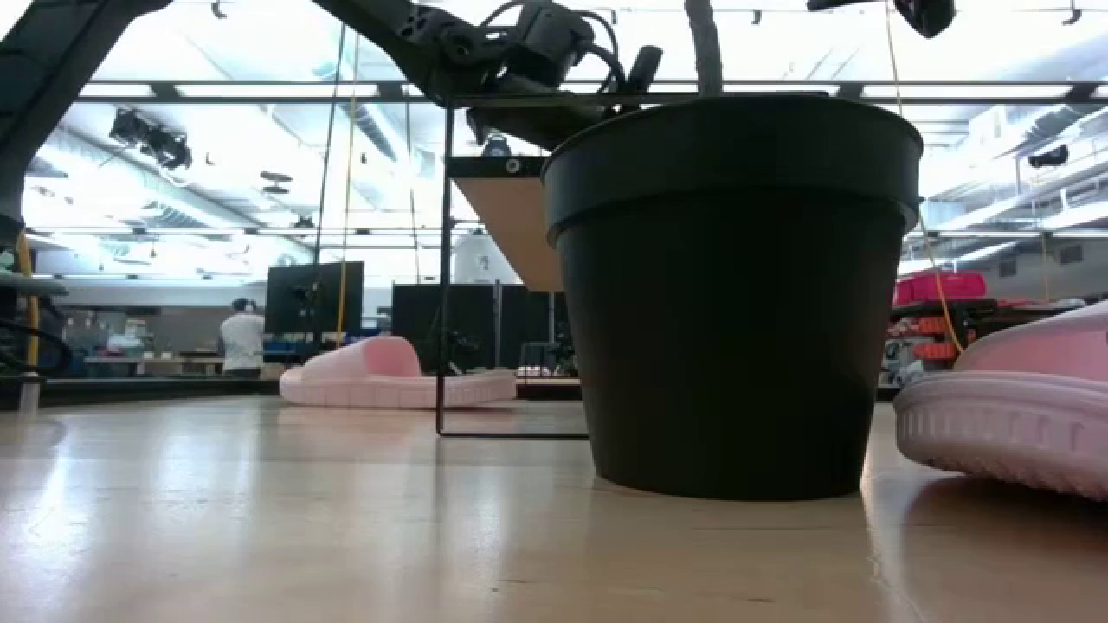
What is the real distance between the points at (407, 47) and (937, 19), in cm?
45.7
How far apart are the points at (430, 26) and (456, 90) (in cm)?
5.5
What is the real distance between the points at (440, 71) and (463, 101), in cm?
4.7
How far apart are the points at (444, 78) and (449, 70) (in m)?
0.009
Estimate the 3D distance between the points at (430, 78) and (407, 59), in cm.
2.5
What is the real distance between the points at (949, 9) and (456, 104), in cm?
44.0
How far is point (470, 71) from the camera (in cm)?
50.1
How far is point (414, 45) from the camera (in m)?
0.481
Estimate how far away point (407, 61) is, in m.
0.506
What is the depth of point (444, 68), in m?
0.488
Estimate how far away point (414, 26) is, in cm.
48.8
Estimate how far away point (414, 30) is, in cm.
48.6
